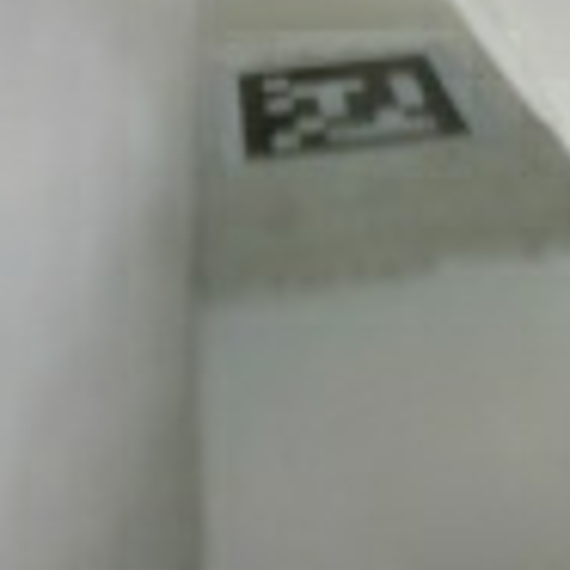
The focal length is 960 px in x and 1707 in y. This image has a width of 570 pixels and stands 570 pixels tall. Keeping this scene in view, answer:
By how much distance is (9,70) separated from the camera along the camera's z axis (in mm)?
153

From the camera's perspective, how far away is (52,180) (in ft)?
0.512

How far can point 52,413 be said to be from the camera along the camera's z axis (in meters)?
0.161

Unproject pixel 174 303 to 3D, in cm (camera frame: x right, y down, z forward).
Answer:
(-1.8, 0.2, 16.0)

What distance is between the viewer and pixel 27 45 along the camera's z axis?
153 millimetres

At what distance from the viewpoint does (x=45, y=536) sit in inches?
6.43

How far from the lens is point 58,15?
6.01 inches

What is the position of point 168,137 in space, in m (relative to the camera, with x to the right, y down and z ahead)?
(-0.019, -0.013, 0.156)

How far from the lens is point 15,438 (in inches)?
6.34

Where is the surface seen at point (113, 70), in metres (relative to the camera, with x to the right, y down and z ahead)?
(-0.027, -0.019, 0.154)

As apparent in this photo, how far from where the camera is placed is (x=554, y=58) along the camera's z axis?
0.131 m

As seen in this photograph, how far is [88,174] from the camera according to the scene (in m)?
0.156
